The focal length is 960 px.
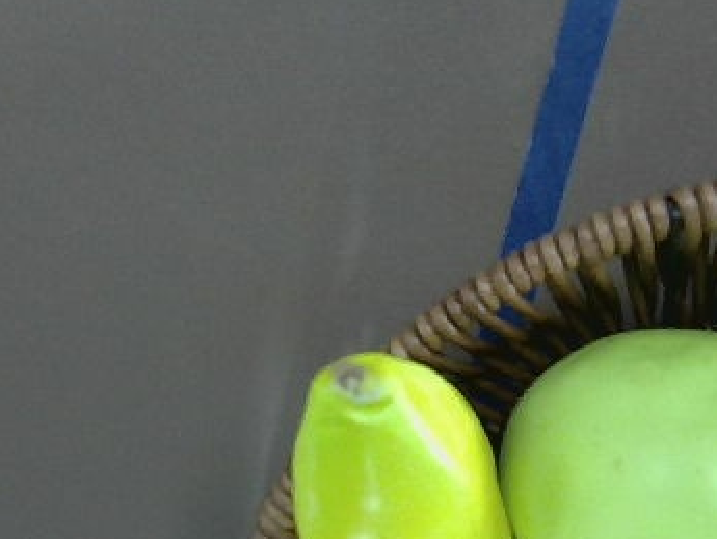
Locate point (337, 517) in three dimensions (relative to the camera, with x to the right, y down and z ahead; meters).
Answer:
(-0.003, 0.038, 0.147)

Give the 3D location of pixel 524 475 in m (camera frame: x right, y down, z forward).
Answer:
(0.028, 0.035, 0.162)

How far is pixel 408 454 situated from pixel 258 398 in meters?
0.087

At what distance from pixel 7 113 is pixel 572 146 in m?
0.123

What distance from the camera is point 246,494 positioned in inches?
9.09

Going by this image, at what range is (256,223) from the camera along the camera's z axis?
0.214 meters

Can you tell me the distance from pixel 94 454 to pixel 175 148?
0.077 meters

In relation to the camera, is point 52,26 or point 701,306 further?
point 52,26

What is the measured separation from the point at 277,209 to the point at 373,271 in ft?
0.083

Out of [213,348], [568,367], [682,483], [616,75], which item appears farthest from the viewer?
[213,348]

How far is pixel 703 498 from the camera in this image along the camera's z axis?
0.147m

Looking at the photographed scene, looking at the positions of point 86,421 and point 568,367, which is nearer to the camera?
point 568,367

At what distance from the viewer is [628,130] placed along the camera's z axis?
20.2 cm

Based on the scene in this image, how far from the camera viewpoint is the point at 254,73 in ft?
0.674

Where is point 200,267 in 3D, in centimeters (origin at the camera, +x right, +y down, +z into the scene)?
(-3.6, 0.0, 21.7)

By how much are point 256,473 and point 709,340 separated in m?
0.114

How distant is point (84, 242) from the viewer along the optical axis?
0.218 metres

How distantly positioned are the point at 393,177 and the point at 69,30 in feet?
0.249

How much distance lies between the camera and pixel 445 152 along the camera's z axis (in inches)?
8.13

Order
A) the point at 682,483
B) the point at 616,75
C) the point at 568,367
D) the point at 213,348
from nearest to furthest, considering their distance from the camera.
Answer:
the point at 682,483
the point at 568,367
the point at 616,75
the point at 213,348

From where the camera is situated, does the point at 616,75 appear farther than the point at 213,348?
No

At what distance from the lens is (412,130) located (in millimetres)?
206

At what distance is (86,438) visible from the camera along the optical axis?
0.230 metres
